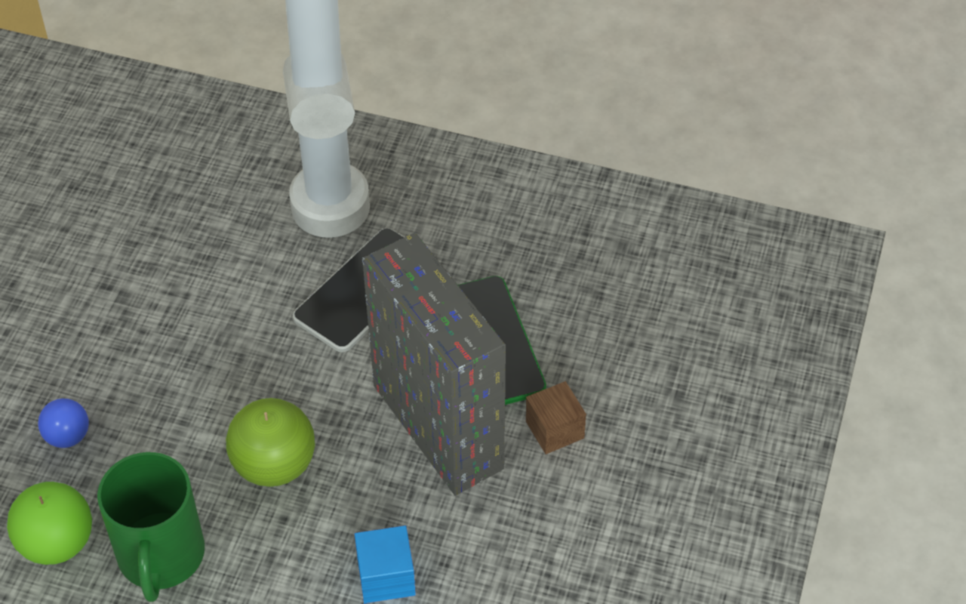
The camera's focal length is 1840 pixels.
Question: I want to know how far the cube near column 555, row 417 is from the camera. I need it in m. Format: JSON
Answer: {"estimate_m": 1.74}

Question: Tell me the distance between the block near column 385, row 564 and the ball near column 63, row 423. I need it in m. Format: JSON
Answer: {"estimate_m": 0.35}

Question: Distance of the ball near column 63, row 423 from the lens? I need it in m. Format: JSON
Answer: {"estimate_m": 1.74}

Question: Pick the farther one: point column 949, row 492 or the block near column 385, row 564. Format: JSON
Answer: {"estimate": "point column 949, row 492"}

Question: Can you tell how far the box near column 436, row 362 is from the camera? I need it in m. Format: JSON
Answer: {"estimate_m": 1.60}

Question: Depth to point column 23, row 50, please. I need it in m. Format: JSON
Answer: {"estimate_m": 2.10}

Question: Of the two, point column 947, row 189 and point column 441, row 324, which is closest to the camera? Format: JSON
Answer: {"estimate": "point column 441, row 324"}

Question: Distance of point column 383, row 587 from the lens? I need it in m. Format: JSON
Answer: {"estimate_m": 1.65}

